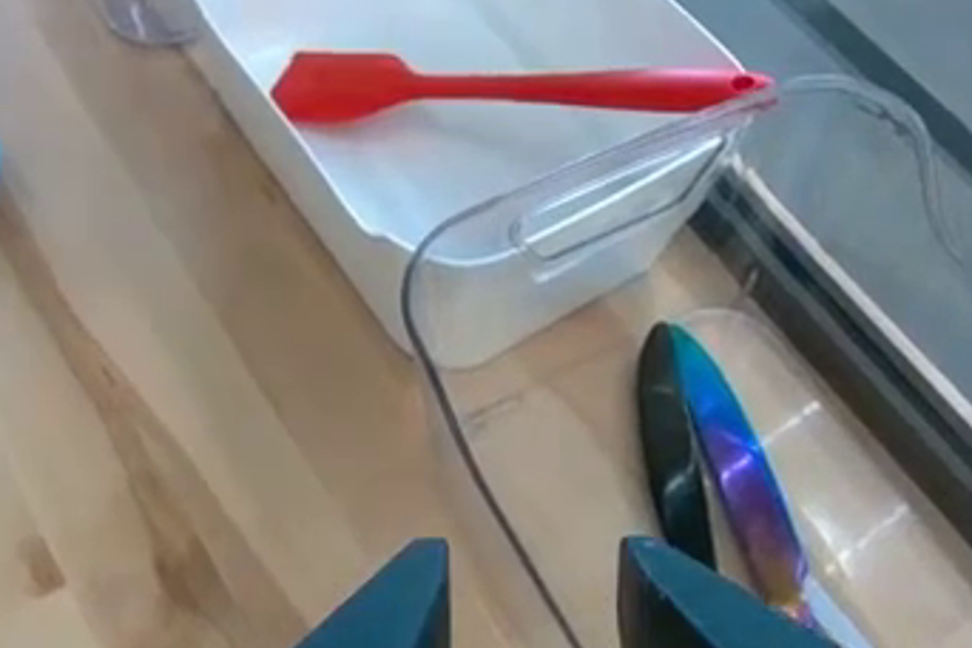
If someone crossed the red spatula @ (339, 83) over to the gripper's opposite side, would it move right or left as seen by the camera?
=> Right.
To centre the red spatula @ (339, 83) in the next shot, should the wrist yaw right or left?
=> Left.
